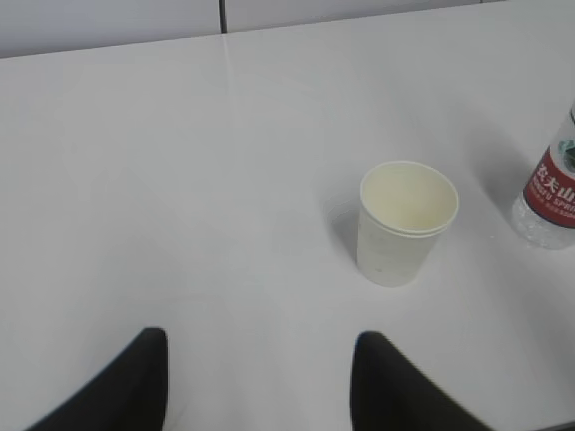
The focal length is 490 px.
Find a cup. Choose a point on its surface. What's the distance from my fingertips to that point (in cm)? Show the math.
Where the fingertips would meet: at (267, 358), depth ≈ 12.0 cm
Cup: at (409, 200), depth ≈ 35.5 cm
Ahead = object depth - fingertip depth = 35.5 - 12.0 = 23.5 cm
Right of the fingertips ≈ 10.7 cm
Down from the fingertips ≈ -5.1 cm
Distance = √(ahead² + right² + down²) = √(23.5² + 10.7² + (-5.1)²) = 26.3 cm
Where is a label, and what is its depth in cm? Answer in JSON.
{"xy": [549, 190], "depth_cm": 36.5}
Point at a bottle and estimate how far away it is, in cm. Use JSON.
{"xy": [542, 217], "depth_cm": 38.0}
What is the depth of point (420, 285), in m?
0.39
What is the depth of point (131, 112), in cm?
52.8
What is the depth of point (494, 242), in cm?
41.6
